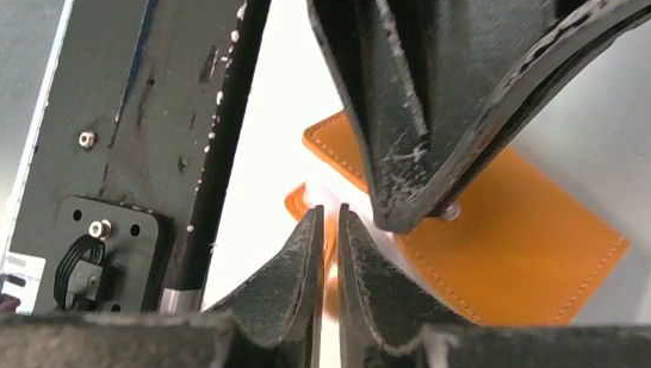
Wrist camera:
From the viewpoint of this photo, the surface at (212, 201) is 26 centimeters away.
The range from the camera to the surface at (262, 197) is 25 centimeters.
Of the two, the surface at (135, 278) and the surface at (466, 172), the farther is the surface at (135, 278).
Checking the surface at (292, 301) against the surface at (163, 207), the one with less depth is the surface at (292, 301).
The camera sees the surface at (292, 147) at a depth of 24 centimeters.
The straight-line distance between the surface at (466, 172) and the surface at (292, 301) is 8 centimeters.
